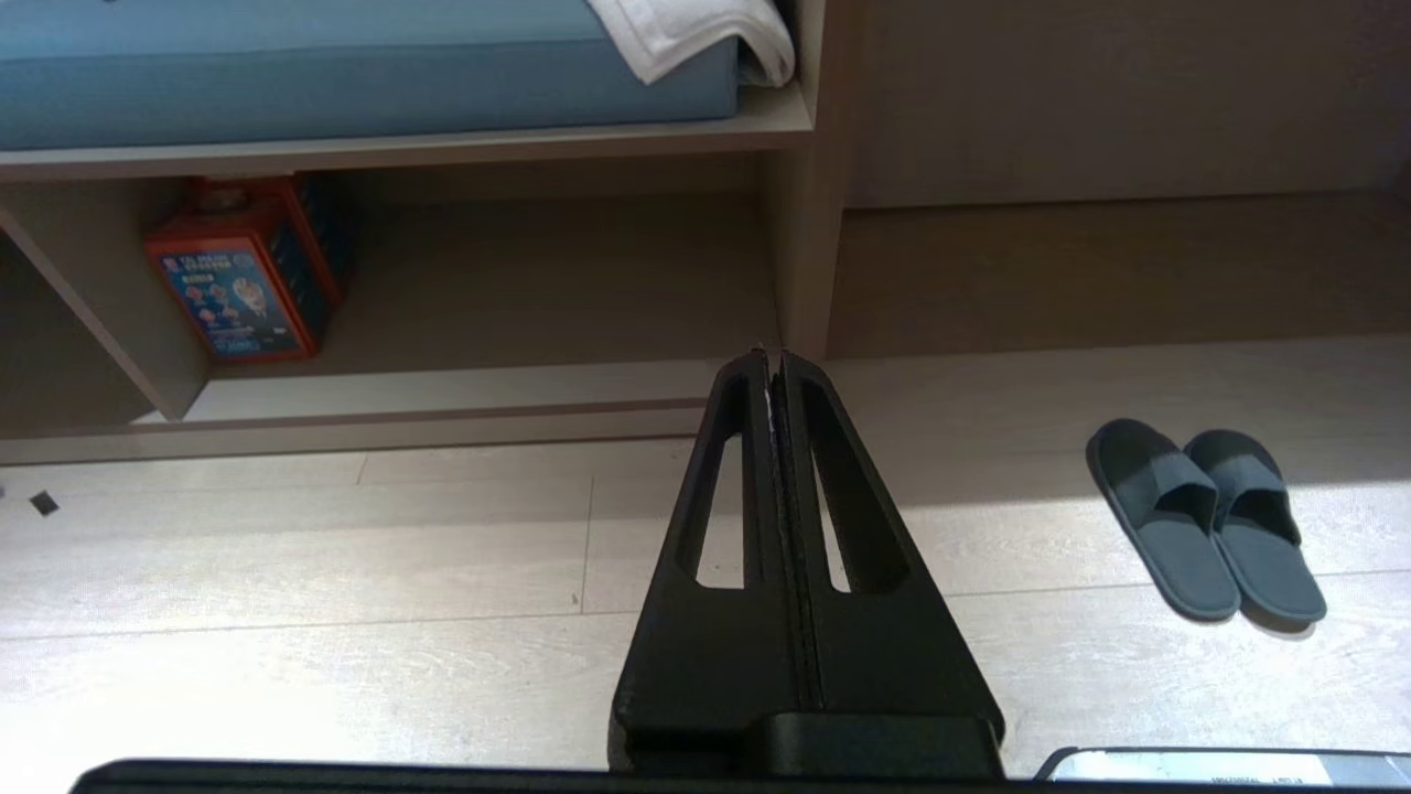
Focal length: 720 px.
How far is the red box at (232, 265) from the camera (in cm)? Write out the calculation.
Physical size ≈ 19.9 cm
Opposite edges: (207, 212), (277, 360)
Size in the image = √((277 - 207)² + (360 - 212)²) = 164 px
Depth = focal length × physical size / size in the image = 720 × 19.9 / 164 = 87.4 cm
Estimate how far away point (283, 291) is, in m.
0.904
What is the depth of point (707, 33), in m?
0.620
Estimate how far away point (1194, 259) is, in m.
1.205
